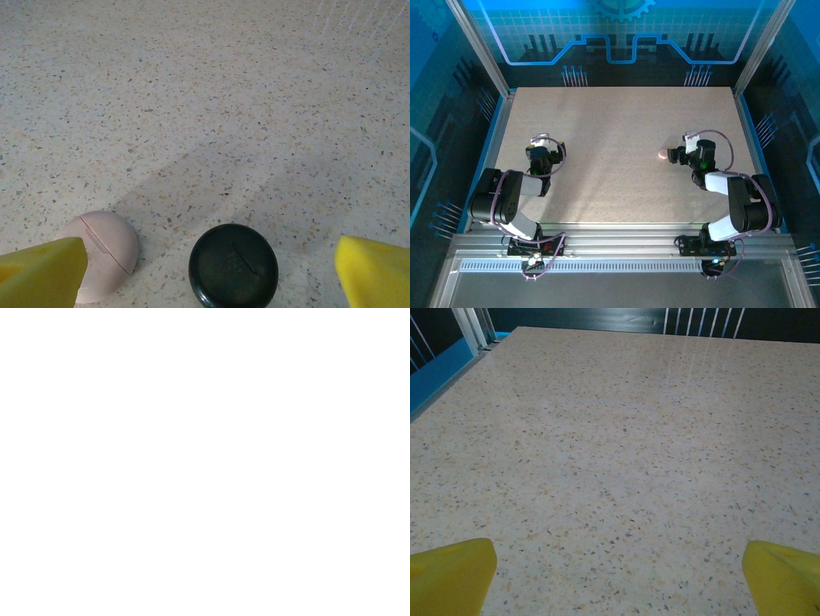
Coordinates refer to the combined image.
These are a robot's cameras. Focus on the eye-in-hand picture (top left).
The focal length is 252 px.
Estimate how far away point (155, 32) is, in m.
0.292
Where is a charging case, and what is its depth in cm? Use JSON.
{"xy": [106, 246], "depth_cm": 13.6}
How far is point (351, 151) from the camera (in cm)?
19.8
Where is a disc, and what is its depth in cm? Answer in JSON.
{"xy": [234, 264], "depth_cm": 13.2}
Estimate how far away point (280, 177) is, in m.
0.185
